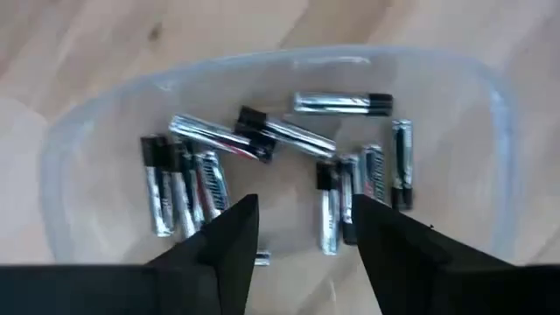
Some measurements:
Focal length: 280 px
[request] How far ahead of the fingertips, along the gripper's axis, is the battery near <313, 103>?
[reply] 2 inches in the pointing direction.
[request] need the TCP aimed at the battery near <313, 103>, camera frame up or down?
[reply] It's up.
